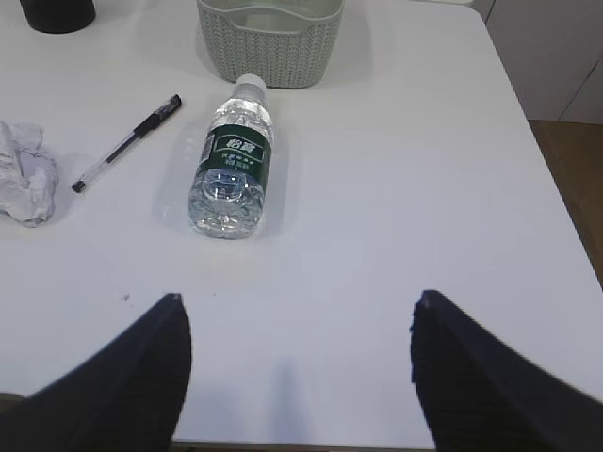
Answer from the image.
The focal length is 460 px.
Need depth of the bottle from the camera. Tell me briefly.
37.2 cm, roughly.
Not the length, the width: how wide is the bottle? Tell me briefly.
5.8 cm
